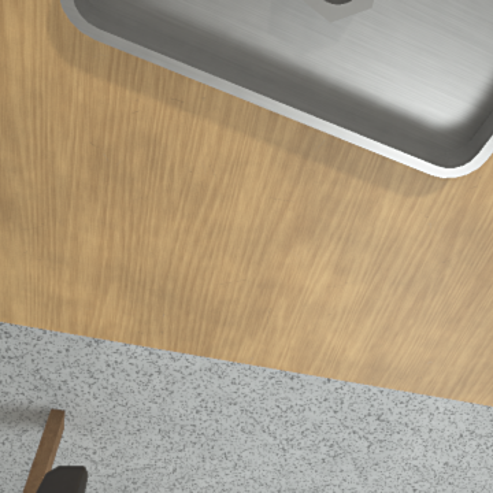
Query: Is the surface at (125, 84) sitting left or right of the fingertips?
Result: left
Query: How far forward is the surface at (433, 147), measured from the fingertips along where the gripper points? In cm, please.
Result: about 28.8 centimeters
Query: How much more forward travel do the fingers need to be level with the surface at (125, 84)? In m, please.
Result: about 0.293 meters
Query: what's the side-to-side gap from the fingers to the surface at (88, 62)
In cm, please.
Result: 13.3 centimeters to the left
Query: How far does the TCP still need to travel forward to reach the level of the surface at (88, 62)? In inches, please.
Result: about 11.6 inches
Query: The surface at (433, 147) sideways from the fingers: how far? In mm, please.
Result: 71 millimeters to the right
